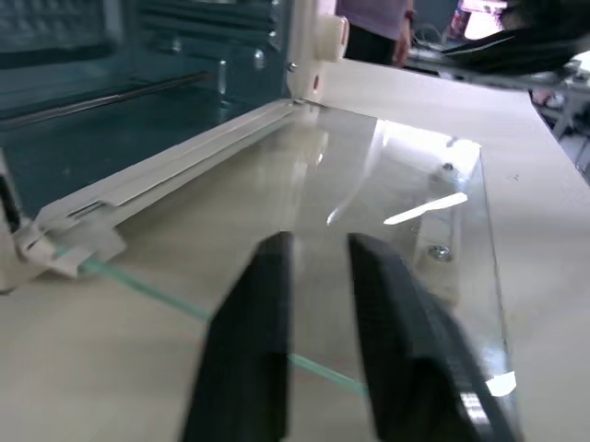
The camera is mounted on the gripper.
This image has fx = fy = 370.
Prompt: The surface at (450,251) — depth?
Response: approximately 22.5cm

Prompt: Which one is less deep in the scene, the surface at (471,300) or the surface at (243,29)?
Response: the surface at (471,300)

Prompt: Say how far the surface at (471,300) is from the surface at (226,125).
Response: approximately 19.6cm

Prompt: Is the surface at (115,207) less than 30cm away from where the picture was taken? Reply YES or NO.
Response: YES

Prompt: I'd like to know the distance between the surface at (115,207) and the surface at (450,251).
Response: approximately 18.9cm

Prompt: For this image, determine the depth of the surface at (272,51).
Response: approximately 34.1cm

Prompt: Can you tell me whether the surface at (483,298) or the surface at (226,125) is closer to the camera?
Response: the surface at (483,298)

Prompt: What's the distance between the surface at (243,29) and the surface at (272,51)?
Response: approximately 3.3cm

